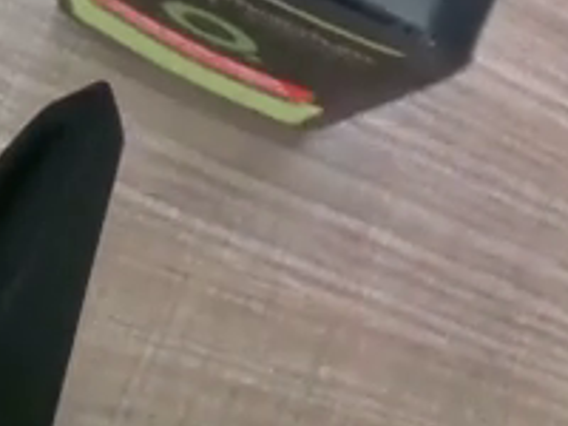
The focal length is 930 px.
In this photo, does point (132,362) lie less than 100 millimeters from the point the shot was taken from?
no
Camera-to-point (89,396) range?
209 millimeters
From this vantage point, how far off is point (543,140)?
225 millimeters
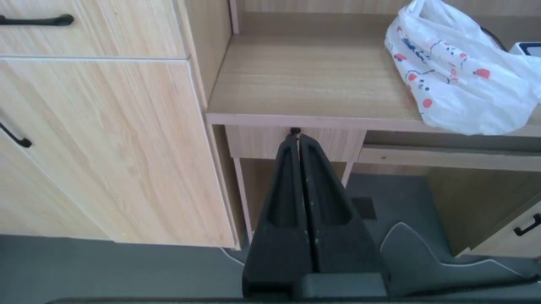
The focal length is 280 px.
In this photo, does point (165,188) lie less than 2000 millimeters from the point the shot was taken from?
yes
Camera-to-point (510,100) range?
422 millimeters
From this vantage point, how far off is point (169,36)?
390 millimeters
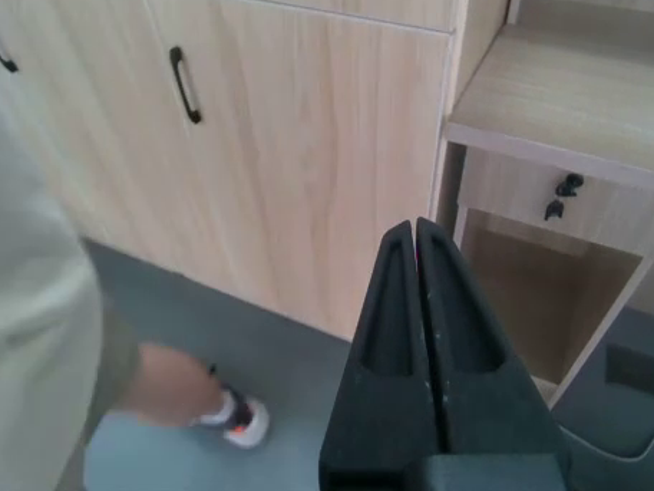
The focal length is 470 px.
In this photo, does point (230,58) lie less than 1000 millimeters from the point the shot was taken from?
yes
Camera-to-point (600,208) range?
573 millimeters
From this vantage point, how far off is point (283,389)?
1094 millimeters
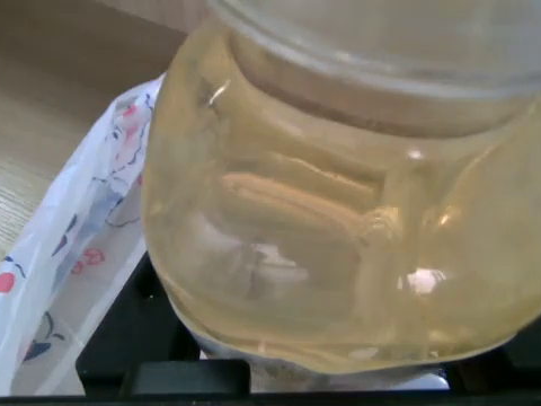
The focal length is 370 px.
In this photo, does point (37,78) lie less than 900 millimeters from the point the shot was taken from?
yes
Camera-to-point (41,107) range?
399 millimeters
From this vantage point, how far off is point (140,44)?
475 millimeters
